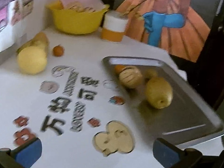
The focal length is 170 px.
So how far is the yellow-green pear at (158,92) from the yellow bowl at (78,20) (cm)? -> 35.6 centimeters
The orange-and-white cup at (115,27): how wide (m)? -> 0.080 meters
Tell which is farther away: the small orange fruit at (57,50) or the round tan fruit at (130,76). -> The small orange fruit
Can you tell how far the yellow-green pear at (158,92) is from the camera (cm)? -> 30.2 centimeters
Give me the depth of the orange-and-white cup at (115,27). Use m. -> 0.553 meters
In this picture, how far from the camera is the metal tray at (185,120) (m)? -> 0.310 meters
